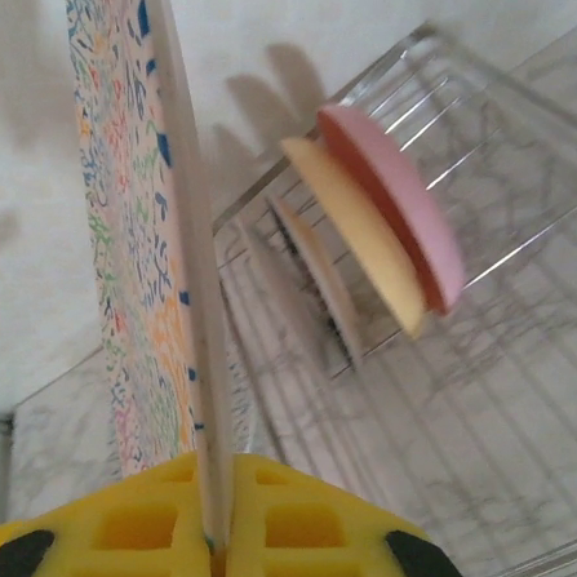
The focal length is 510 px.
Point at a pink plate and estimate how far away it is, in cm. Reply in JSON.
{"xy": [399, 202], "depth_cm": 32.1}
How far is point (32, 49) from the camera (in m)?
0.407
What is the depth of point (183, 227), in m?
0.063
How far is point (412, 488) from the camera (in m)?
0.432
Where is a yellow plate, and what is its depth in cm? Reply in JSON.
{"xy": [354, 245], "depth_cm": 33.5}
